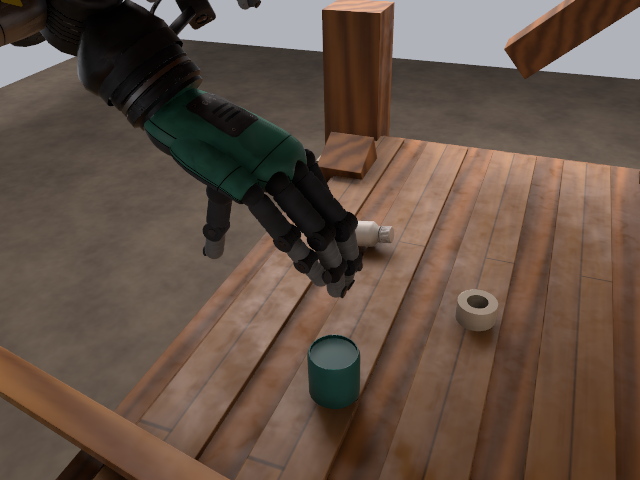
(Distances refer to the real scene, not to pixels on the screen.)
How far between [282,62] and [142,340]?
298.3cm

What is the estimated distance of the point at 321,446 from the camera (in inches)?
24.85

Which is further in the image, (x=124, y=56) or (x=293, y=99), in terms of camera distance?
(x=293, y=99)

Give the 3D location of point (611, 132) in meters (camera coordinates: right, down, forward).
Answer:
(1.585, -0.584, 3.229)

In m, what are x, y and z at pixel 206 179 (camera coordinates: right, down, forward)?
(-0.072, -0.038, 0.376)

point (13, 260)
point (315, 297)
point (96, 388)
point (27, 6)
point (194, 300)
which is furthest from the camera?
point (13, 260)

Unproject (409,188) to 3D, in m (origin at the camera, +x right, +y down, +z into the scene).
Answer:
(0.165, -0.095, 1.094)

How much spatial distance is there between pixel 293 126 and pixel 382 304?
271.0 centimetres

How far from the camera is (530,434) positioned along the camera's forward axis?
637 mm

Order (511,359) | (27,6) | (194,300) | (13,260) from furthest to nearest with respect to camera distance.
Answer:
(13,260) > (194,300) > (511,359) > (27,6)

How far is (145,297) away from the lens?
84.69 inches

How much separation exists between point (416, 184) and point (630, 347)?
1.568ft

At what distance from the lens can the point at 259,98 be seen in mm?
3810

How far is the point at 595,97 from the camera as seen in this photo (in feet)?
12.02

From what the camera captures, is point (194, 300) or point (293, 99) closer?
point (194, 300)

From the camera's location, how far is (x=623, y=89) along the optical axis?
3.77 m

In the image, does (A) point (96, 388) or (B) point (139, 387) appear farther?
(A) point (96, 388)

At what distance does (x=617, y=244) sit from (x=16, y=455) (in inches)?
61.38

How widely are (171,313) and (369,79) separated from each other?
1216 millimetres

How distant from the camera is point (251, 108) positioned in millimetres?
3669

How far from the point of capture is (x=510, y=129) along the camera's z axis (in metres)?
3.30

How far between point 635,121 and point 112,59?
3.58 metres

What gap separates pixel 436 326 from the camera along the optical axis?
2.565ft
